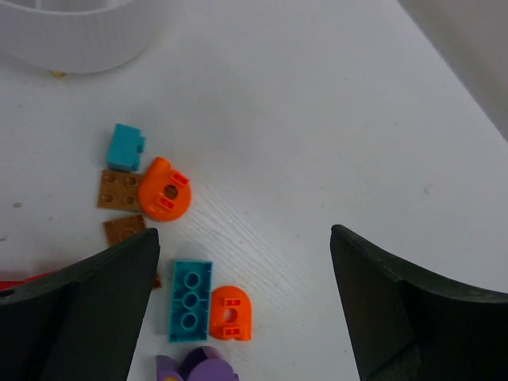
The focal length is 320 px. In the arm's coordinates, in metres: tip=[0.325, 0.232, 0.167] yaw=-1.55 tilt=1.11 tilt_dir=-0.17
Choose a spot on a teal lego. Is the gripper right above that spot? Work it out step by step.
Teal lego: pixel (189, 309)
Where the gripper would land: (191, 245)
Offset right in the picture ~ -0.004 m
Offset up in the picture ~ -0.052 m
Picture right, in the arm's axes = (cos(yaw), sin(yaw)) = (cos(-1.55), sin(-1.55)) = (0.021, -1.000)
Picture up, in the arm's axes = (-sin(yaw), cos(yaw)) = (1.000, 0.021)
Move = offset right * picture right + offset up * picture up = -0.004 * (0.021, -1.000) + (-0.052) * (1.000, 0.021) = (-0.052, 0.003) m
New position = tip + move = (0.325, 0.232) + (-0.052, 0.003) = (0.273, 0.235) m
Length of the move = sqrt((-0.052)**2 + 0.003**2) = 0.052 m
Lined up (within 0.02 m)? 0.052 >= 0.02, so no
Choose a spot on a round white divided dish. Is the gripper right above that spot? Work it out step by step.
Round white divided dish: pixel (67, 36)
Where the gripper would land: (191, 245)
Offset right in the picture ~ -0.097 m
Offset up in the picture ~ 0.125 m
Picture right, in the arm's axes = (cos(yaw), sin(yaw)) = (cos(-1.55), sin(-1.55)) = (0.021, -1.000)
Picture up, in the arm's axes = (-sin(yaw), cos(yaw)) = (1.000, 0.021)
Move = offset right * picture right + offset up * picture up = -0.097 * (0.021, -1.000) + 0.125 * (1.000, 0.021) = (0.123, 0.100) m
New position = tip + move = (0.325, 0.232) + (0.123, 0.100) = (0.448, 0.332) m
Length of the move = sqrt(0.123**2 + 0.100**2) = 0.159 m
Lined up (within 0.02 m)? 0.159 >= 0.02, so no
